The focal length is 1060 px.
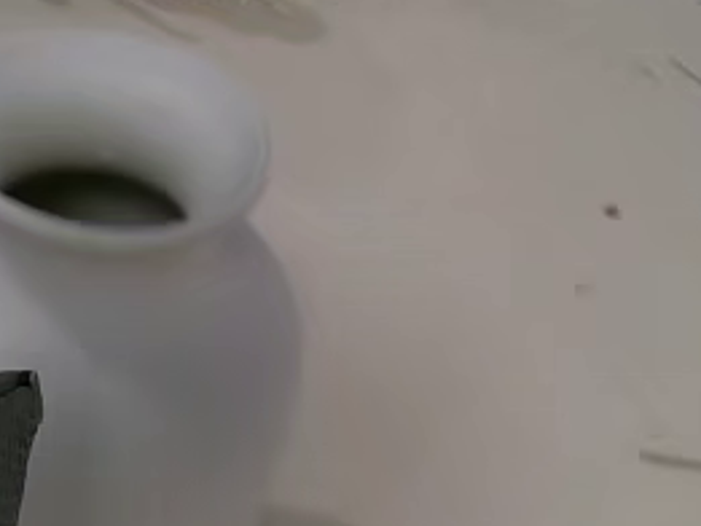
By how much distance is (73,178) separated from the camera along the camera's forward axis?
0.160m

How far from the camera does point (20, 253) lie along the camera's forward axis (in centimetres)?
13.3

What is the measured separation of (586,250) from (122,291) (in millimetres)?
246

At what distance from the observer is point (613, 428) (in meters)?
0.300

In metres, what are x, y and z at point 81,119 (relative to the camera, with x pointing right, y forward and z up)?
(-0.040, 0.157, 0.021)

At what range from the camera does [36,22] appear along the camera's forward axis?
0.378 m

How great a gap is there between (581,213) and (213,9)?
0.161 metres

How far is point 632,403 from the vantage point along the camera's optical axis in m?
0.309

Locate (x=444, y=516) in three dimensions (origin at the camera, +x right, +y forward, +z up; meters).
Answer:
(0.023, 0.261, -0.063)

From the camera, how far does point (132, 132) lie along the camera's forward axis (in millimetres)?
158

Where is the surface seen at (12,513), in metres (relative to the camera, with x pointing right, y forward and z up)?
(-0.031, 0.097, -0.023)

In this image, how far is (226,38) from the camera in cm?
40.1

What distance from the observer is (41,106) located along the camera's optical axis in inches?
6.07

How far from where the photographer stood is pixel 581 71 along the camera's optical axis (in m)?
0.444
